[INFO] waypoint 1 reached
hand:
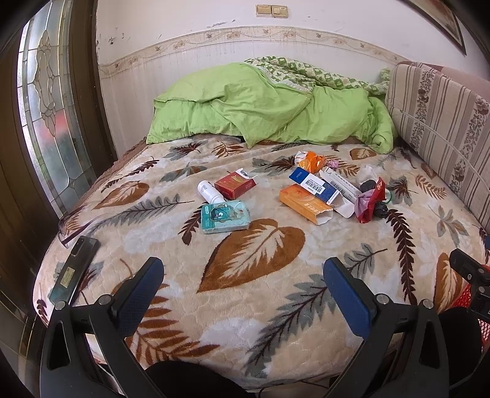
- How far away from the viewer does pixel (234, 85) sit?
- 60.0 cm
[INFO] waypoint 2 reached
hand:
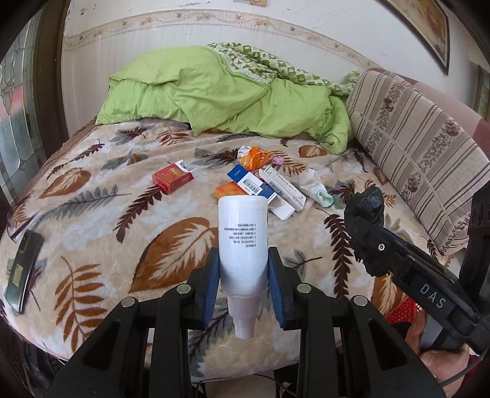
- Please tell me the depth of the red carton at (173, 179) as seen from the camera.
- 35.8 cm
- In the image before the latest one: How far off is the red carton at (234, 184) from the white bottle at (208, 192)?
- 6.4 cm
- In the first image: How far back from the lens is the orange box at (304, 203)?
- 32.5 cm
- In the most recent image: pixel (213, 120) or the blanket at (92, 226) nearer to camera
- the blanket at (92, 226)
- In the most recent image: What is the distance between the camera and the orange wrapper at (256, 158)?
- 44.3 cm
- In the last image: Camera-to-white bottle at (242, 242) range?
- 10.0 cm
